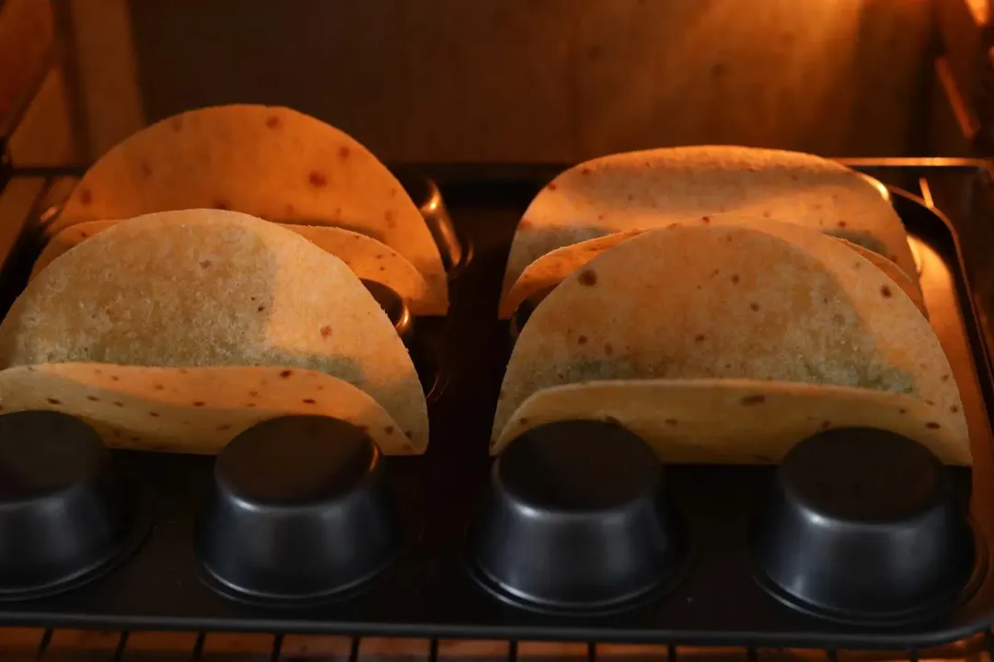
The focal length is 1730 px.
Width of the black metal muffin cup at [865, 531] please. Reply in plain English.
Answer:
Looks like 2.7 in.
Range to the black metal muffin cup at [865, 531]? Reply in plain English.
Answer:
Roughly 20.1 in from the viewpoint.
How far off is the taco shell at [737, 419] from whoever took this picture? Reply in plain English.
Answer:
About 22.0 in.
